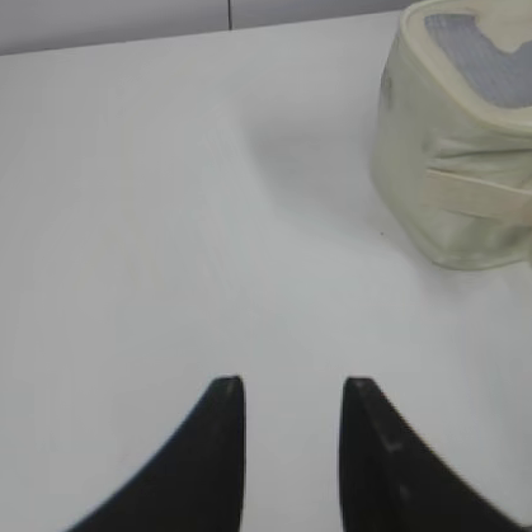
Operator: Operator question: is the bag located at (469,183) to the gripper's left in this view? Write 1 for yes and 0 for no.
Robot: 0
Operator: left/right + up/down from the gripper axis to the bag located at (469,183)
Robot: 5 inches right; 1 inch down
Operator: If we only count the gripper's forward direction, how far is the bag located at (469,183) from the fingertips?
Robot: 11 inches
